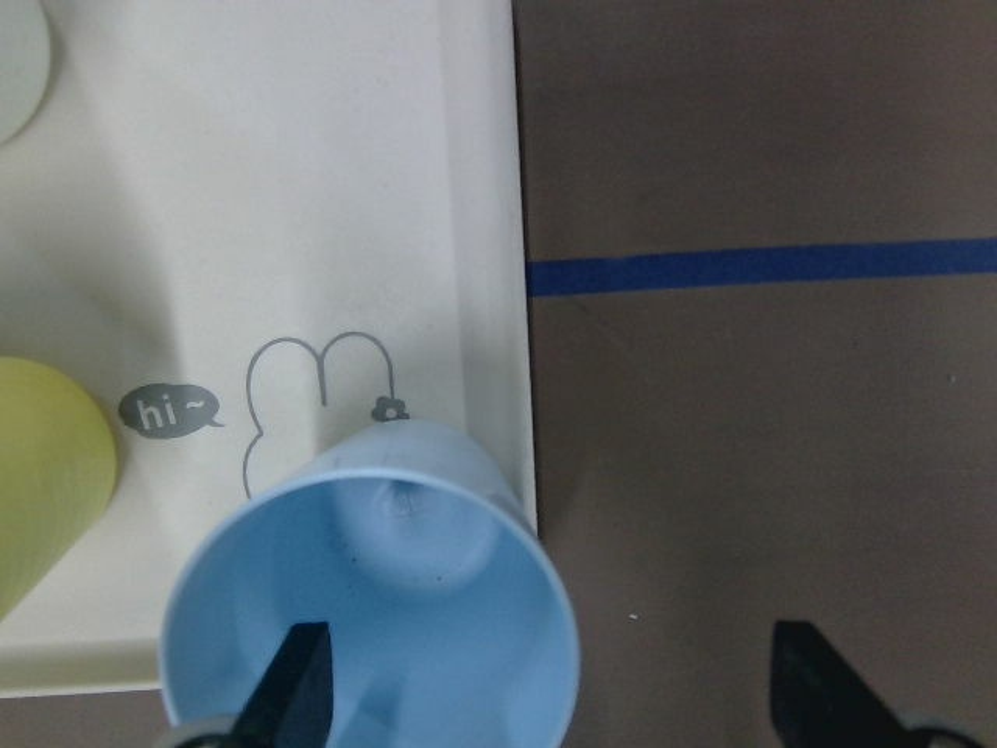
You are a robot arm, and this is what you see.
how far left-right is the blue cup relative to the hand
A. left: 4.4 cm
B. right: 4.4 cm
A
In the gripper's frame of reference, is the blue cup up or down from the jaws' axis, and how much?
Up: 0.2 cm.
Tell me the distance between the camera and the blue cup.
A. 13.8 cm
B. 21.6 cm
B
